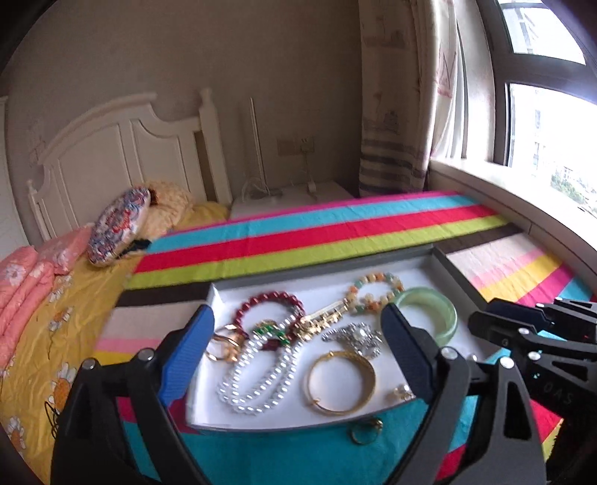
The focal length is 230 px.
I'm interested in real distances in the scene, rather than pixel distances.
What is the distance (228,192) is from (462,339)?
108.4 cm

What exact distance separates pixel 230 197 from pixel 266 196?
19.9 centimetres

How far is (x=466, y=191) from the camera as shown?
1.693 ft

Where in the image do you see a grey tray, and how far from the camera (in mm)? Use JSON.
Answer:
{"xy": [444, 261], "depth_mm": 254}

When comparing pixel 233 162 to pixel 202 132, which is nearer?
pixel 202 132

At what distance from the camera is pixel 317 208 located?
1.631 feet

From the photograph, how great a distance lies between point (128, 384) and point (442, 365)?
10.8cm

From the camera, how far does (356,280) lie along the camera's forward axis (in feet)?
0.907

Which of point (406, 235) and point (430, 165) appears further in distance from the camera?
point (430, 165)

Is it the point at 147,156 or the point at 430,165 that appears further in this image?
the point at 147,156

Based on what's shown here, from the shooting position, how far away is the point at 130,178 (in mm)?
923

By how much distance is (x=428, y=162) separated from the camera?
0.645m

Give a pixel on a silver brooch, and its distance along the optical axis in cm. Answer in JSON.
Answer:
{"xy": [355, 336], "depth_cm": 20.0}

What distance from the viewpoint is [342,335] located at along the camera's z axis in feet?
0.694

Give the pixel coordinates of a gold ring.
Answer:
(368, 429)

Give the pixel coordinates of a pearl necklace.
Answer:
(261, 373)

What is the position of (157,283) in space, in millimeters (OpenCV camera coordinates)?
(-227, 62, 320)

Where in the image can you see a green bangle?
(444, 310)

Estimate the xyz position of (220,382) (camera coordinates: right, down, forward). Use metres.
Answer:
(-0.071, 0.126, 0.177)

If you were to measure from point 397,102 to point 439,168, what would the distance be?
12.42 inches

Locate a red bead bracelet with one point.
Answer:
(269, 299)

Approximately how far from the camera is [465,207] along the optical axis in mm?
445

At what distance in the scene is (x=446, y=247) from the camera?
323mm
